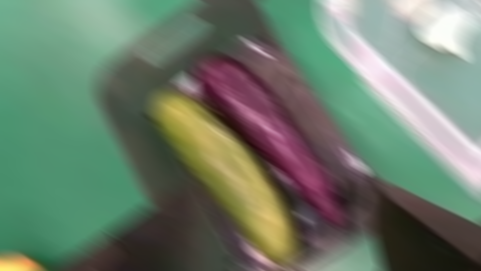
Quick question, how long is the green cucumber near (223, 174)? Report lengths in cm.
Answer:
approx. 16.1 cm
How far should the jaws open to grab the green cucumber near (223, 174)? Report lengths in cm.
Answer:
approx. 4.4 cm
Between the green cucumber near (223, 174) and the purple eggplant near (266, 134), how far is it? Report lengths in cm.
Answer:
approx. 4.4 cm
